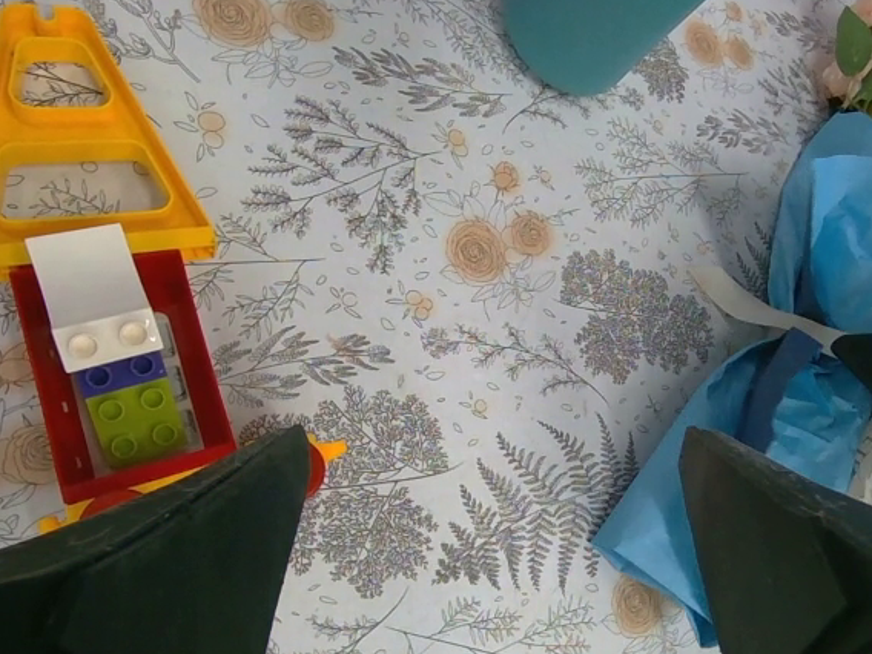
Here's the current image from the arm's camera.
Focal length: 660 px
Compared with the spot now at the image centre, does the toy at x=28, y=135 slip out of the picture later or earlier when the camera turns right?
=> Earlier.
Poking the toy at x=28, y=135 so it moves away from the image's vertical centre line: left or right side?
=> Right.
